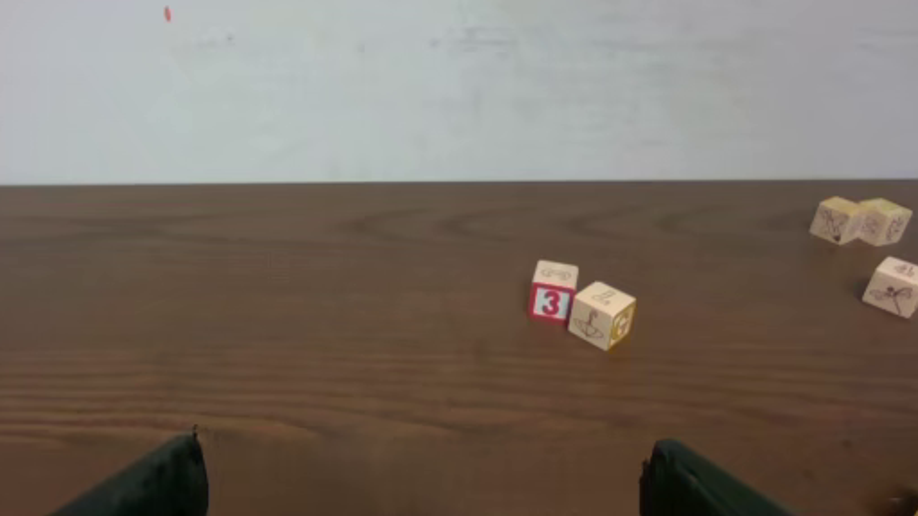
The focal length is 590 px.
Prompt: hmm, the cream cube at [604, 306]... left of my hand or right?
Response: Right

Prompt: How far is the red-faced block beyond where the jaws currently end, along the gripper axis? No need to be exact.
Response: 29 cm

Prompt: Compute the distance along the gripper's forward axis from the finger tips to the cream cube at [604, 306]. No need to be exact.
Response: 25 cm

Prompt: teleop check: sideways distance from claw to the red-faced block? No need to be exact.
Response: Right: 9 cm

